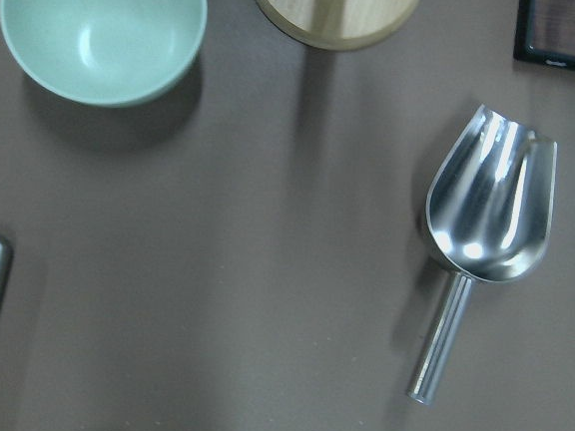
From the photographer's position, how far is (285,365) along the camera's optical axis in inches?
14.11

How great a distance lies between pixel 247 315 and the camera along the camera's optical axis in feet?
1.179

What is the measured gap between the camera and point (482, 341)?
37.1 centimetres

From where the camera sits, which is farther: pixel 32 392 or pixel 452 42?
pixel 452 42

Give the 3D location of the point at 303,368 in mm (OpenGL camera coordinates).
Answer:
(13, -120, -359)

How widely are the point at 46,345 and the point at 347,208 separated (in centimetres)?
25.2

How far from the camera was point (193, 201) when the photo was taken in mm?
363

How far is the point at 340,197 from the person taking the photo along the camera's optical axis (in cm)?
37.1

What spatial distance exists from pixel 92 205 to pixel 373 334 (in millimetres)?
241

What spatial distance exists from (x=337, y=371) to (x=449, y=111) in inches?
9.12

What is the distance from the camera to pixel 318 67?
0.378 metres

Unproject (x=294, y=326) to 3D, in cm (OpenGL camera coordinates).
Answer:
(0.6, -8.7, -36.1)

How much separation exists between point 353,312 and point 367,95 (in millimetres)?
177

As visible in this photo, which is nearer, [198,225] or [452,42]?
[198,225]

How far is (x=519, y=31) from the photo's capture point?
391 mm

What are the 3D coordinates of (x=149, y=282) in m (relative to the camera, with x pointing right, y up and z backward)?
(-0.106, -0.052, -0.356)

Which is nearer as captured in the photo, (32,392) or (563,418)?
(32,392)

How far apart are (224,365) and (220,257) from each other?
0.272ft

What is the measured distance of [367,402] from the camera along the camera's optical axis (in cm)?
36.1

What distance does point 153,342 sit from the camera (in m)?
0.353

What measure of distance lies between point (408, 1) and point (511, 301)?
261 mm
